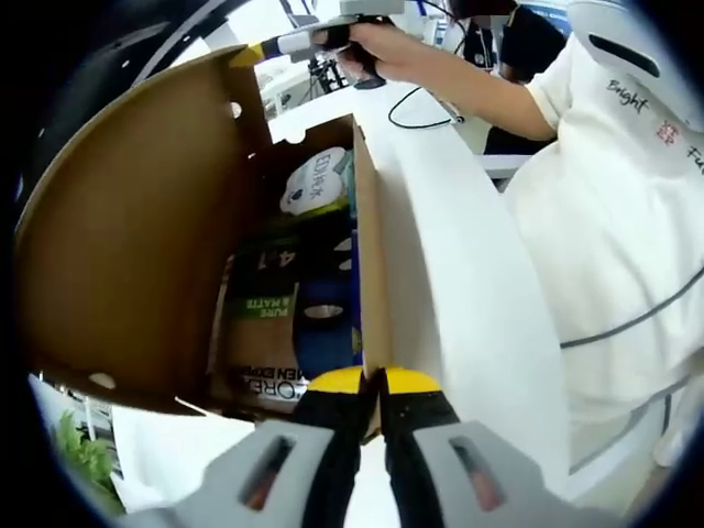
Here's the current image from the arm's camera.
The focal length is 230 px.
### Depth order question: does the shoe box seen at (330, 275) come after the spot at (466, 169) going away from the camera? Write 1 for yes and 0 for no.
0

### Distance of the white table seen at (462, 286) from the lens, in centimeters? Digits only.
19.0

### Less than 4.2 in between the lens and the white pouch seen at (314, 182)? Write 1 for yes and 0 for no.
0

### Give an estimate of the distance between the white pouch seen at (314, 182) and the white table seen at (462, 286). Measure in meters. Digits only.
0.174

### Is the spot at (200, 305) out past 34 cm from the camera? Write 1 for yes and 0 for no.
0

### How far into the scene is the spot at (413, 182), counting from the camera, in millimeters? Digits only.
269

